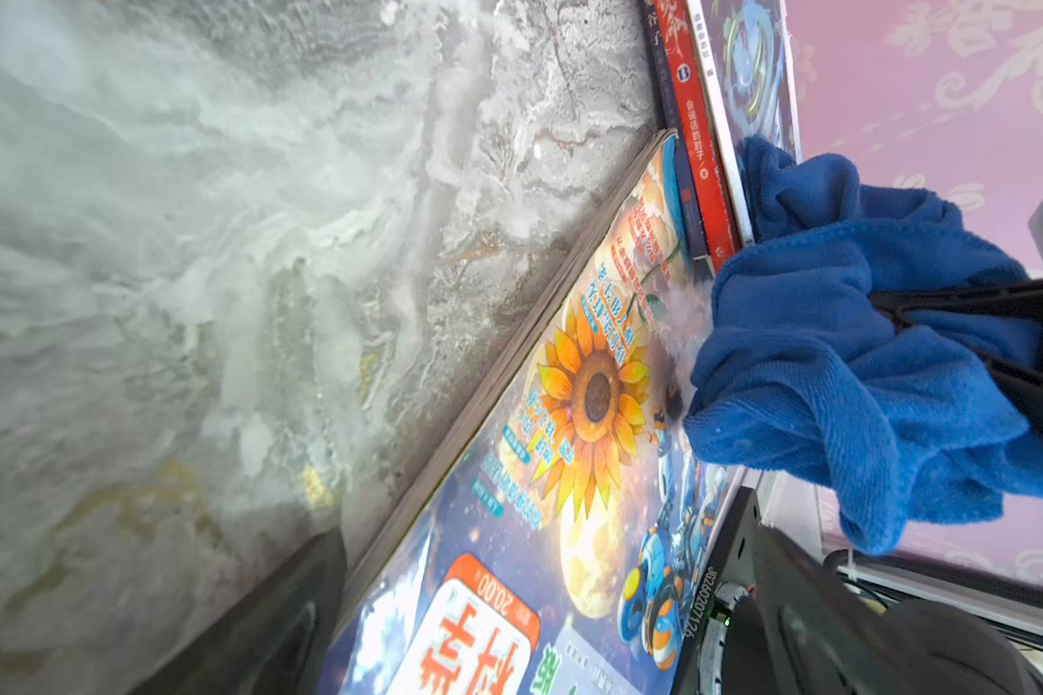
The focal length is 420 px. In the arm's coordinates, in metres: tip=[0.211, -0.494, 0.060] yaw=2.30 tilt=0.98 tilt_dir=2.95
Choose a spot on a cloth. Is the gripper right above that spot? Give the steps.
Cloth: pixel (827, 398)
Going straight down, the gripper lands at: (455, 510)
Offset right in the image: about 0.094 m
Offset up in the image: about 0.026 m
Image right, in the arm's axes = (cos(yaw), sin(yaw)) = (cos(2.30), sin(2.30)) = (-0.666, 0.746)
Image up, in the arm's axes = (-sin(yaw), cos(yaw)) = (-0.746, -0.666)
Move = offset right * image right + offset up * image up = 0.094 * (-0.666, 0.746) + 0.026 * (-0.746, -0.666) = (-0.082, 0.053) m
New position = tip + move = (0.211, -0.494) + (-0.082, 0.053) = (0.129, -0.441) m
Distance to move = sqrt((-0.082)^2 + 0.053^2) = 0.098 m
Lined up (within 0.02 m)? 0.098 >= 0.02, so no
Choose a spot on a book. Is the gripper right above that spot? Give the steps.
Book: pixel (526, 576)
Going straight down, the gripper lands at: (455, 510)
Offset right in the image: about 0.028 m
Offset up in the image: about -0.028 m
Image right, in the arm's axes = (cos(yaw), sin(yaw)) = (cos(2.30), sin(2.30)) = (-0.666, 0.746)
Image up, in the arm's axes = (-sin(yaw), cos(yaw)) = (-0.746, -0.666)
Move = offset right * image right + offset up * image up = 0.028 * (-0.666, 0.746) + (-0.028) * (-0.746, -0.666) = (0.002, 0.040) m
New position = tip + move = (0.211, -0.494) + (0.002, 0.040) = (0.213, -0.454) m
Distance to move = sqrt(0.002^2 + 0.040^2) = 0.040 m
Lined up (within 0.02 m)? 0.040 >= 0.02, so no
